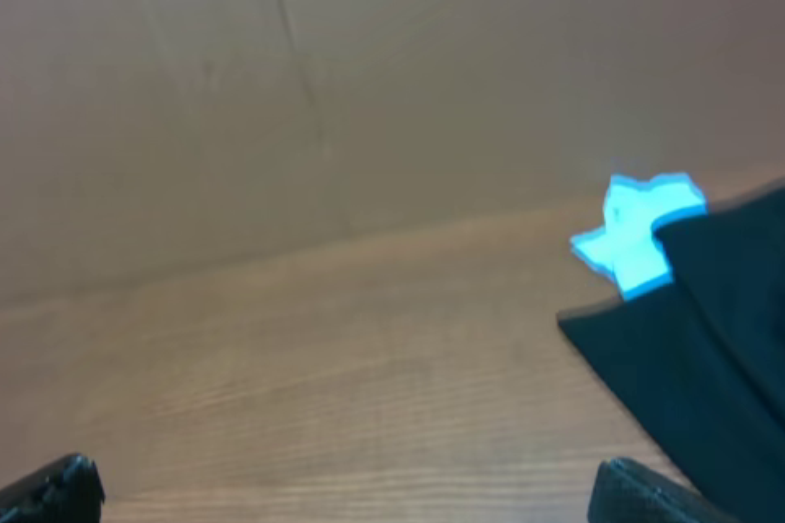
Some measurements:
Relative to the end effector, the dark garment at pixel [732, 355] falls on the right.
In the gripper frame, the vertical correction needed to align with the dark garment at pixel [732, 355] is 12.5 cm down.
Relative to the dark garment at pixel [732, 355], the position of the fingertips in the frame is lower.
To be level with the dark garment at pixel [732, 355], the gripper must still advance 25.0 cm.
